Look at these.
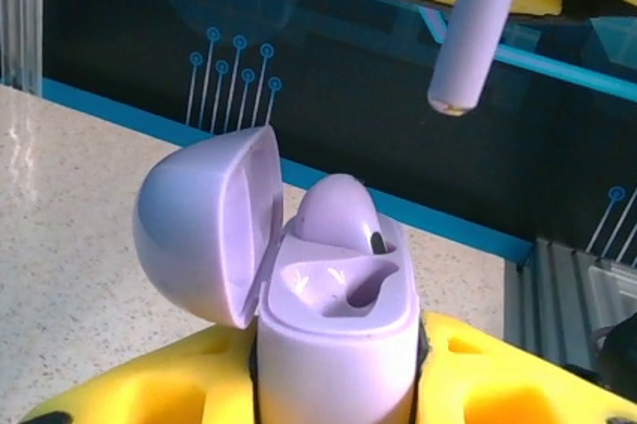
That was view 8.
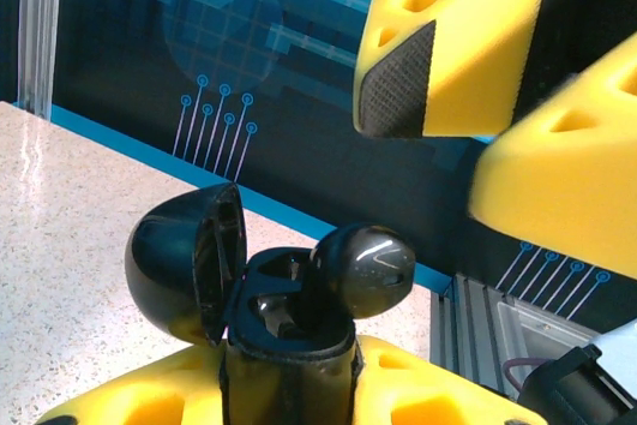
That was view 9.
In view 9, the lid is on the left.
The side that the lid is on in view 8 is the left.
